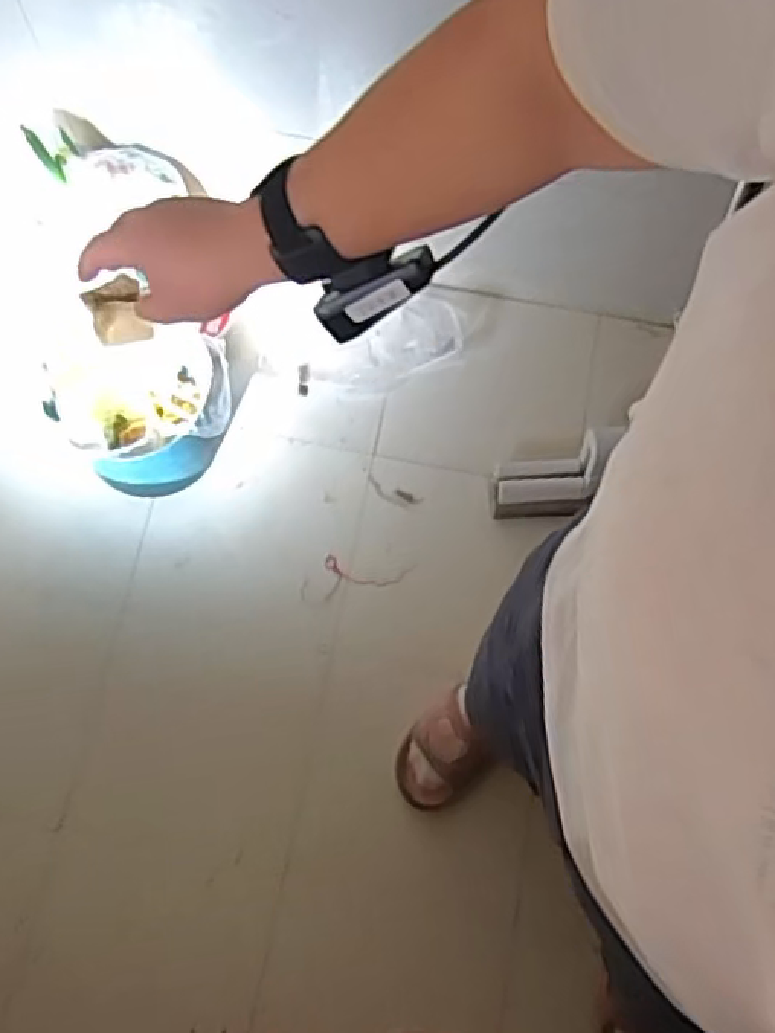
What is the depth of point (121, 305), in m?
0.61
